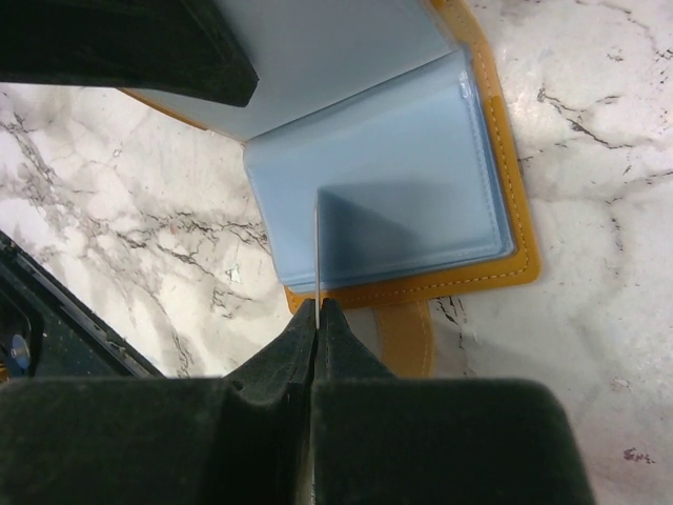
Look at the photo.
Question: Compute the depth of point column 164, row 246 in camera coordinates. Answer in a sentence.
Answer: Measured from the camera, point column 164, row 246 is 23.1 cm away.

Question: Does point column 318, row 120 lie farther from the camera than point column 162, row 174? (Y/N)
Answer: N

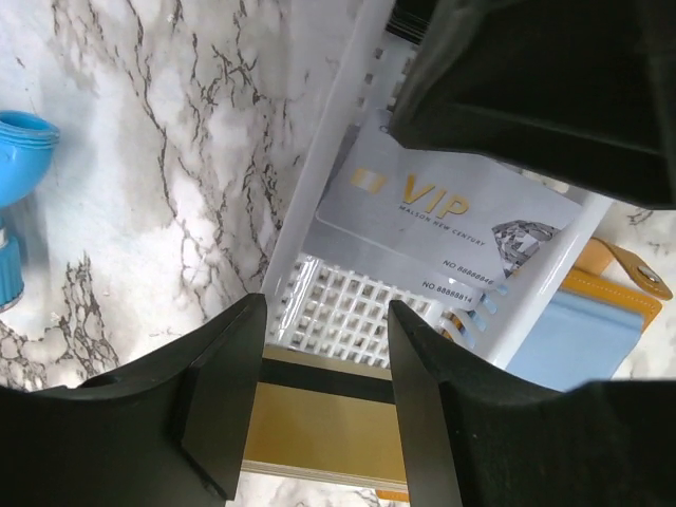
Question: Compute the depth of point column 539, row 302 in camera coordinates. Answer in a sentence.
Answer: Measured from the camera, point column 539, row 302 is 16.5 cm away.

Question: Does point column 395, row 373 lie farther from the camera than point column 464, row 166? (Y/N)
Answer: N

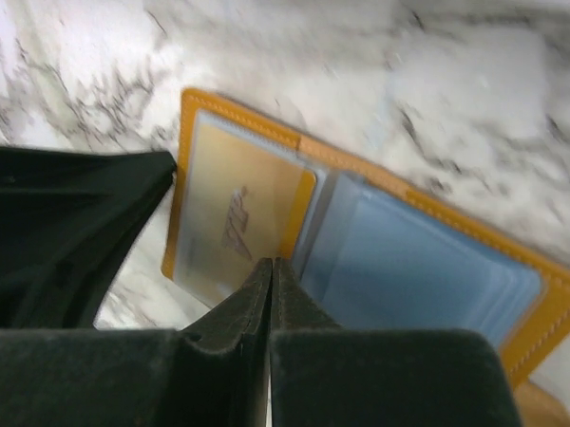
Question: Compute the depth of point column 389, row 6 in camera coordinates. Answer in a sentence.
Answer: Measured from the camera, point column 389, row 6 is 11.2 cm away.

